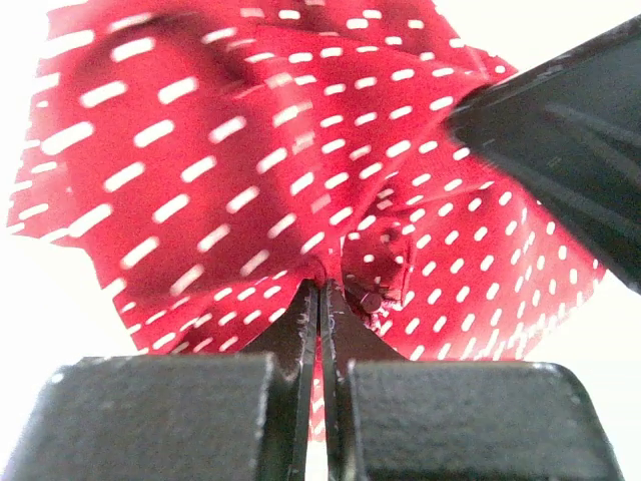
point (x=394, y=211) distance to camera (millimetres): 151
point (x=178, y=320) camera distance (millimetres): 141
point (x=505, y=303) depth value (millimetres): 166
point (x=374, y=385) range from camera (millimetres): 32
